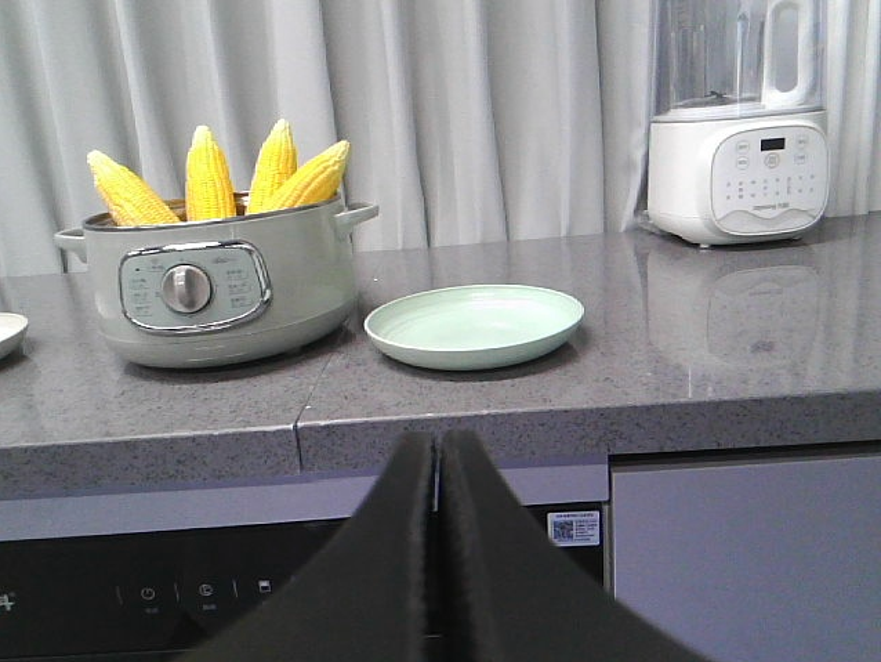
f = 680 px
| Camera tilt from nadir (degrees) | 72 |
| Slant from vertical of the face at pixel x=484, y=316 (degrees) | 81 |
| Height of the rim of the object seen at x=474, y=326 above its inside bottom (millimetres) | 23 |
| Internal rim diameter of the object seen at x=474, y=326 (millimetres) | 186 |
